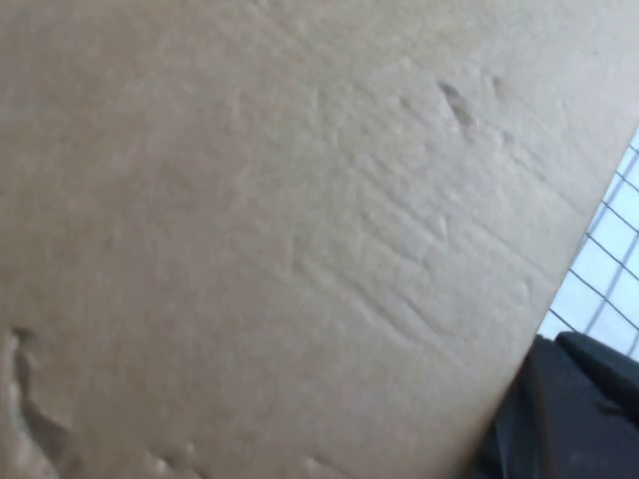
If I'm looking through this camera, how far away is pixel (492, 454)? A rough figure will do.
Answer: 9 cm, roughly.
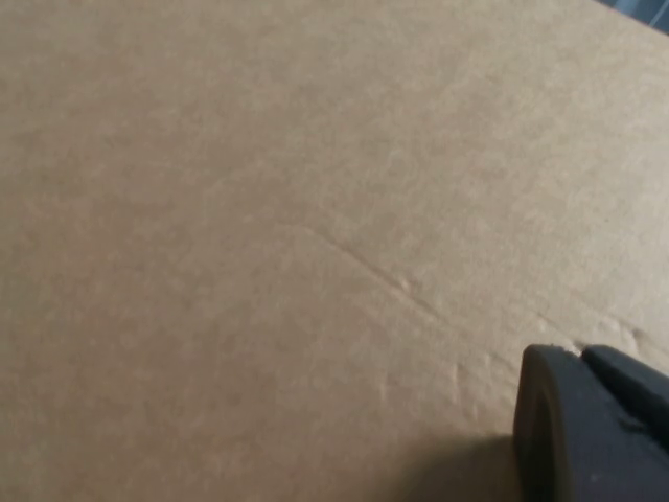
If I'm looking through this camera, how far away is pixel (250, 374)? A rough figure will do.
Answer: 12 cm, roughly.
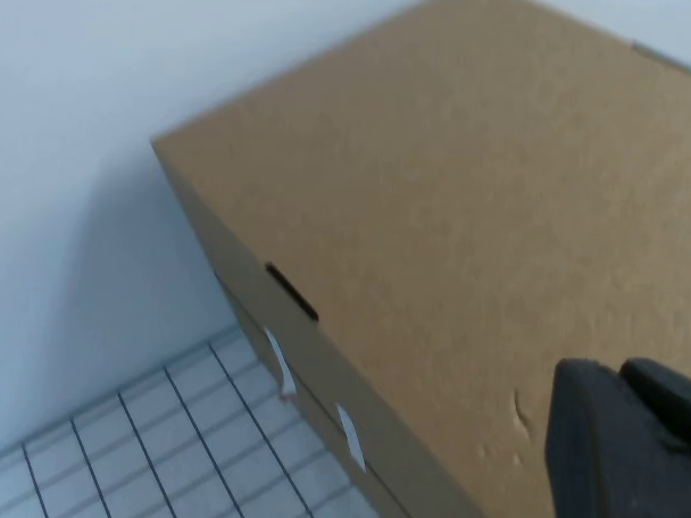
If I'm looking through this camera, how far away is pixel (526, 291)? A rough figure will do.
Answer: 33 cm, roughly.
